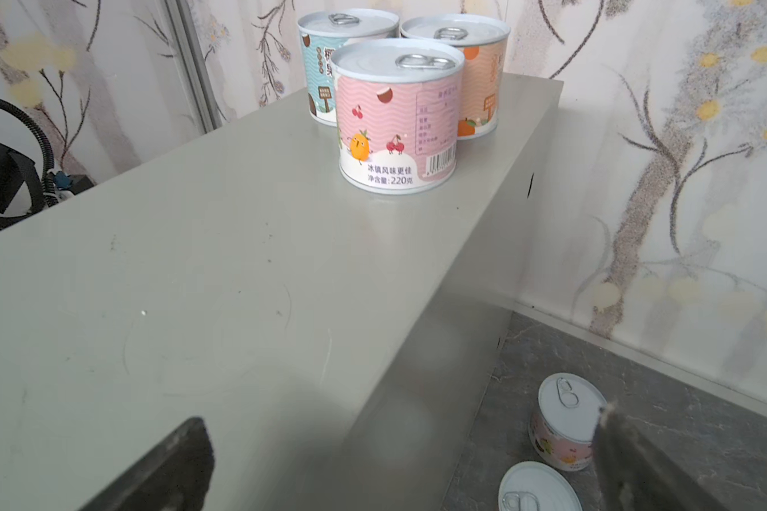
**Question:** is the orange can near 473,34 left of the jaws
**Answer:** no

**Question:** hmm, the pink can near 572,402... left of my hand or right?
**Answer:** right

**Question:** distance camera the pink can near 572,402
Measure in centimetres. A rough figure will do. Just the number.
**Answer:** 43

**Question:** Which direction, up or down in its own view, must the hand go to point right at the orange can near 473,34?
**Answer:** up

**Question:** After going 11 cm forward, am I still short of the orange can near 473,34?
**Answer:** yes

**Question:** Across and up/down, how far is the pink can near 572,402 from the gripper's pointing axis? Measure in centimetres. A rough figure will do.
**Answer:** right by 19; down by 28

